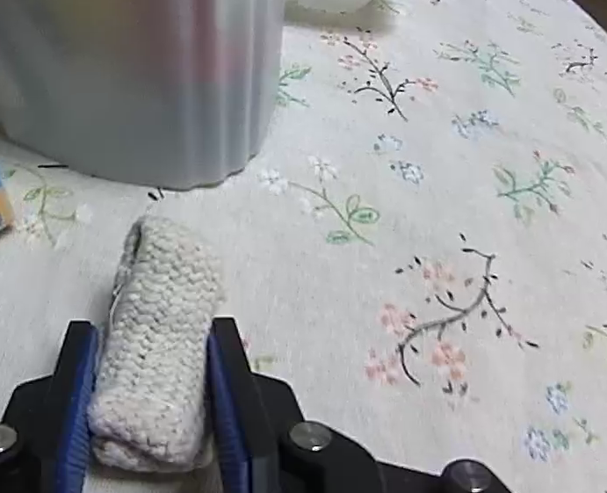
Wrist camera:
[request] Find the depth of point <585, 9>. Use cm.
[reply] Roughly 147.9 centimeters
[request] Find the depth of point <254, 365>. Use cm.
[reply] Roughly 13.2 centimeters
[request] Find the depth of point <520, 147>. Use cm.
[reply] Roughly 20.5 centimeters
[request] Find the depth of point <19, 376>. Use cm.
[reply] Roughly 11.4 centimeters
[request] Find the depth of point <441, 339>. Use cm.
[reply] Roughly 14.6 centimeters
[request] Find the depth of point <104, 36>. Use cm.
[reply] Roughly 12.2 centimeters
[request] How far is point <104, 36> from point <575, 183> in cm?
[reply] Roughly 18.1 centimeters
